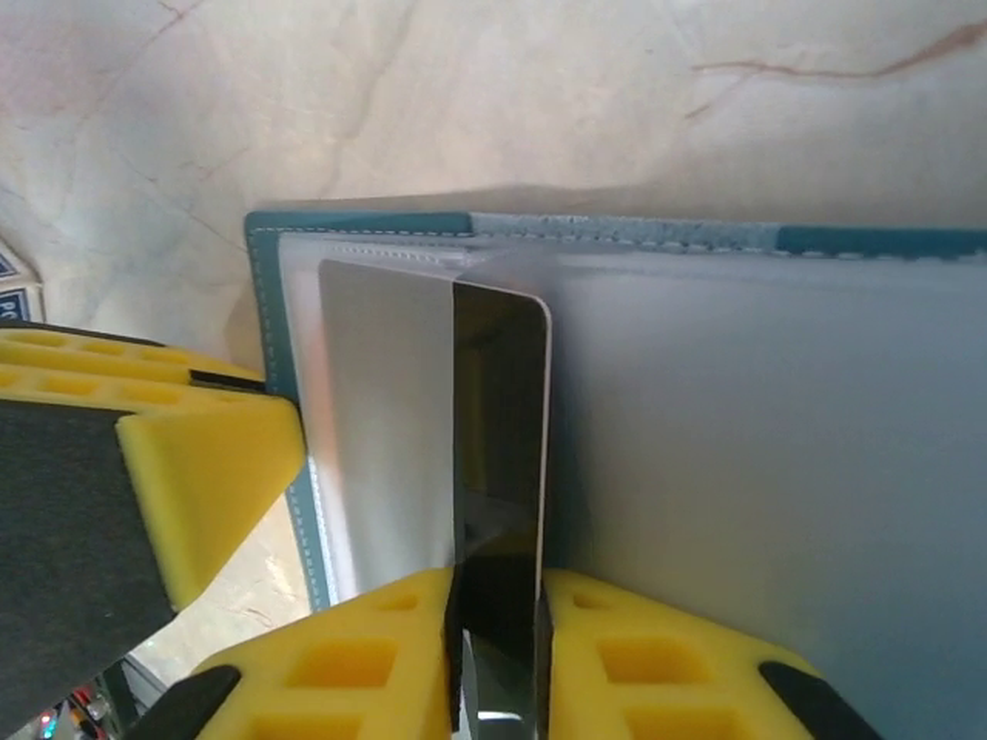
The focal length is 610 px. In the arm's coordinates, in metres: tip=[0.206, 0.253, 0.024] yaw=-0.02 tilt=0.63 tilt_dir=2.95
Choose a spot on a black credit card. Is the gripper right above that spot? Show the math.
Black credit card: pixel (501, 447)
Going straight down, the gripper lands at: (495, 600)
Gap right in the image: about 0.000 m
Gap up in the image: about 0.026 m
Image right, in the arm's axes = (cos(yaw), sin(yaw)) = (cos(-0.02), sin(-0.02)) = (1.000, -0.020)
Image up, in the arm's axes = (-sin(yaw), cos(yaw)) = (0.020, 1.000)
Move = gap right * image right + gap up * image up = 0.000 * (1.000, -0.020) + 0.026 * (0.020, 1.000) = (0.001, 0.026) m
Target = tip + move = (0.206, 0.253) + (0.001, 0.026) = (0.207, 0.279) m
Distance to move = sqrt(0.001^2 + 0.026^2) = 0.026 m
Lined up (within 0.02 m)? 0.026 >= 0.02, so no
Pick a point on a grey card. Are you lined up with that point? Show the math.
Grey card: pixel (387, 433)
Going straight down, the gripper lands at: (495, 600)
Gap right in the image: about -0.031 m
Gap up in the image: about 0.015 m
Image right, in the arm's axes = (cos(yaw), sin(yaw)) = (cos(-0.02), sin(-0.02)) = (1.000, -0.020)
Image up, in the arm's axes = (-sin(yaw), cos(yaw)) = (0.020, 1.000)
Move = gap right * image right + gap up * image up = -0.031 * (1.000, -0.020) + 0.015 * (0.020, 1.000) = (-0.031, 0.016) m
Target = tip + move = (0.206, 0.253) + (-0.031, 0.016) = (0.175, 0.269) m
Distance to move = sqrt((-0.031)^2 + 0.016^2) = 0.035 m
Lined up (within 0.02 m)? 0.035 >= 0.02, so no
